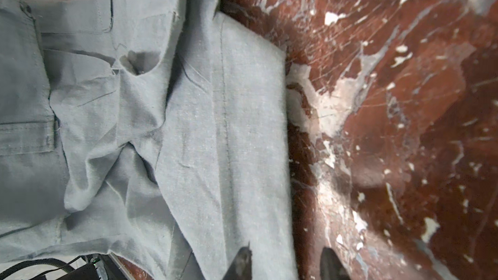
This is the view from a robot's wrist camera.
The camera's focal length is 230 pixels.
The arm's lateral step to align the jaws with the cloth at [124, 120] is 114 mm to the left.
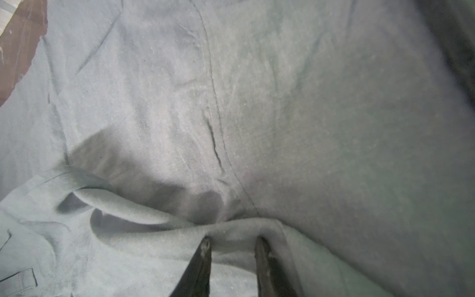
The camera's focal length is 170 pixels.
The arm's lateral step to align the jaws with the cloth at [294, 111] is 36 mm to the right.
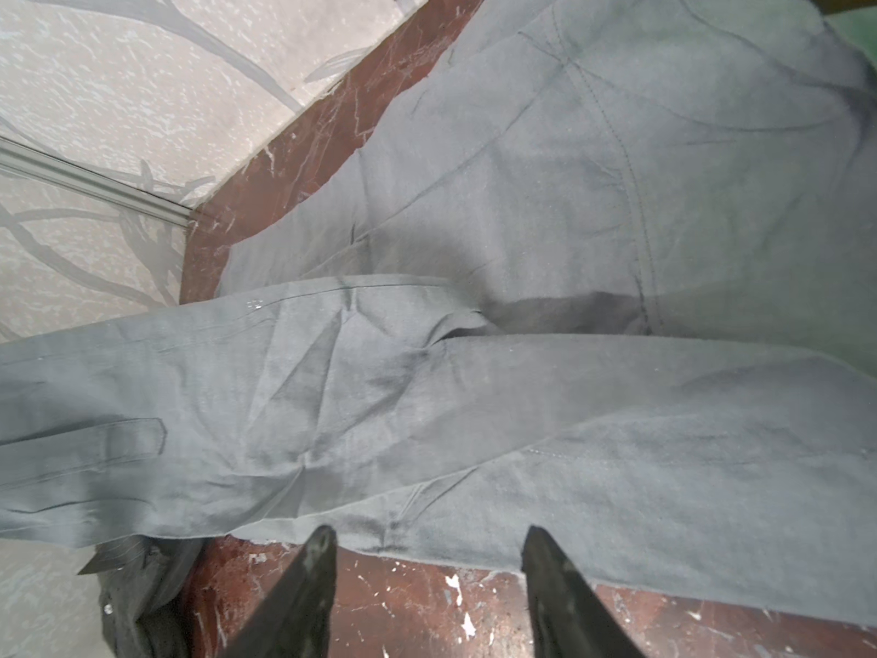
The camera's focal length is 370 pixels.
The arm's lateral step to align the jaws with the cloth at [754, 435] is 145 mm to the right.
